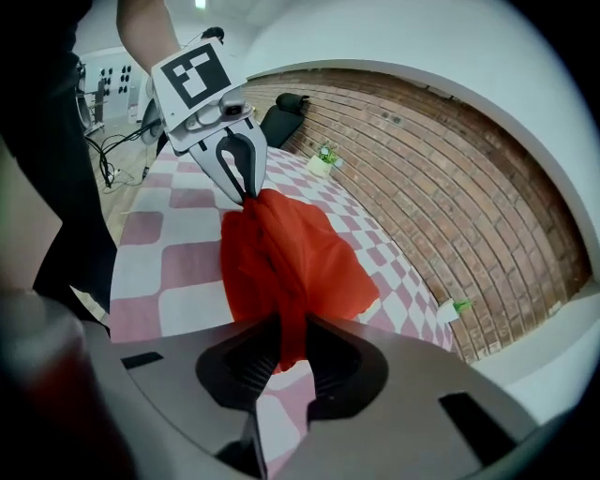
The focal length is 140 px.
Operator: Quick one: depth of the cloth at [281, 252]?
Robot: around 13.3 centimeters
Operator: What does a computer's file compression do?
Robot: It makes files take up less storage space by encoding their data more efficiently.
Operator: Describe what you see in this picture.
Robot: Two grippers are holding a piece of red fabric over a table with a pink and white checkered covering, with potted plants and a wall in the background.
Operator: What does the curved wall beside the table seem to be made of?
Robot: It seems to be made of bricks.
Operator: Please report the distance between the lens and the surface at [358, 194].
Robot: around 67.1 centimeters
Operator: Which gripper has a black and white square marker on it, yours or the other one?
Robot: The marker is on the other gripper, across from yours.
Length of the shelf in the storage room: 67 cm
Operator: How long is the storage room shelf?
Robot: 67 cm
Operator: What is the true 3D distance from the surface at [386, 153] to the cloth at [281, 252]?
Robot: around 72.8 centimeters
